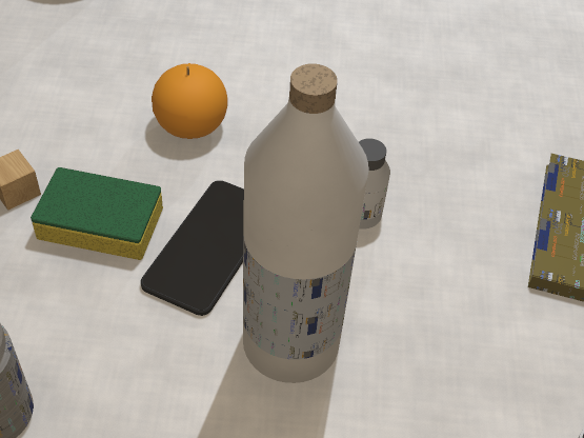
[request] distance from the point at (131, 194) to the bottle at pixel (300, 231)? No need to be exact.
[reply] Around 300 millimeters, point to point.
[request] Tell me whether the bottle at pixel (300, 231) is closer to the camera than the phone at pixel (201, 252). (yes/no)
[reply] Yes
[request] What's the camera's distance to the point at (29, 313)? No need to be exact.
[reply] About 801 millimeters from the camera.
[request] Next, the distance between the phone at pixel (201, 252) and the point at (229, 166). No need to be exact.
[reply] About 124 millimeters apart.
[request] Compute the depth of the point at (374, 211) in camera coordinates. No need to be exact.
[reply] Maybe 866 millimeters.
